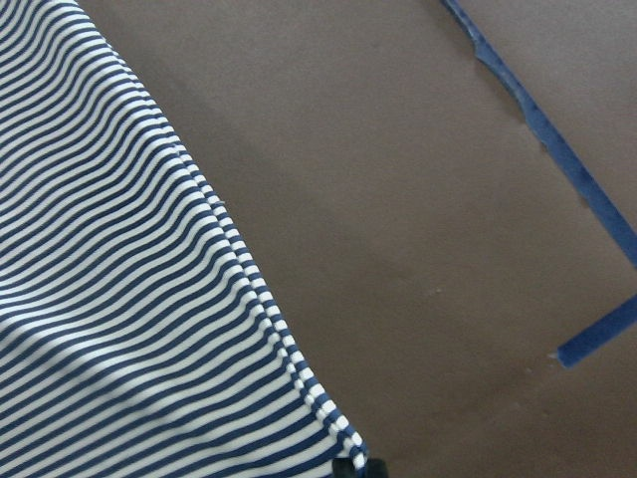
Given the spot at (15, 445) and the spot at (311, 136), return the one closer to the camera.
The spot at (15, 445)
Quick one: depth of the spot at (213, 26)?
Around 244 mm
Next, the distance between the spot at (28, 319) and the spot at (372, 53).
Around 204 mm
the spot at (372, 53) vs the spot at (28, 319), which is further away
The spot at (372, 53)
